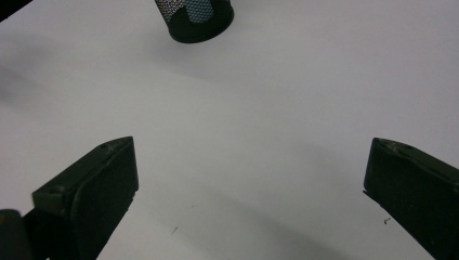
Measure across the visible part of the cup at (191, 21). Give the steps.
Actual size ≈ 7.4 cm
Edges: (166, 21), (232, 21)
Size in pixels = 232 - 166 = 66 px
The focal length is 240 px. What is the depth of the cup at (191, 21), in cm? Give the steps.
Distance = focal length × actual size / size in pixels = 240 × 7.4 / 66 = 26.9 cm
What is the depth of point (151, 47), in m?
0.286
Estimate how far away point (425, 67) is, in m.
0.185
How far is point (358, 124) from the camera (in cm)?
17.2
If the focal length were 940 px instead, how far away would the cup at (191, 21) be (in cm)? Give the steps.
Distance = focal length × actual size / size in pixels = 940 × 7.4 / 66 = 105.4 cm
